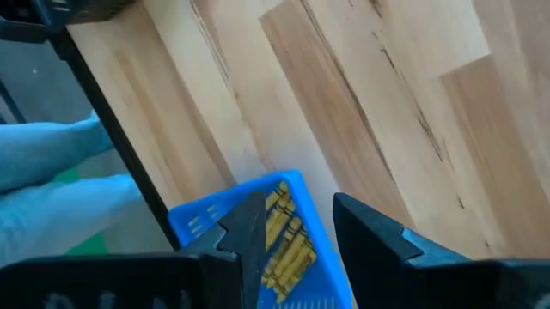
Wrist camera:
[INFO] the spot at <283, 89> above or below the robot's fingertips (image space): Above.
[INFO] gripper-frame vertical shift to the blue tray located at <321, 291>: Down 6.3 in.
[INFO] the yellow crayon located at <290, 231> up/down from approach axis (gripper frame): Down 3.9 in.
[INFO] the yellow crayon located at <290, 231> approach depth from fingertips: 4.6 in.
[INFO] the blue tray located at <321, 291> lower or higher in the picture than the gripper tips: Lower.
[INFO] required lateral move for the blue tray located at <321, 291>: Right.
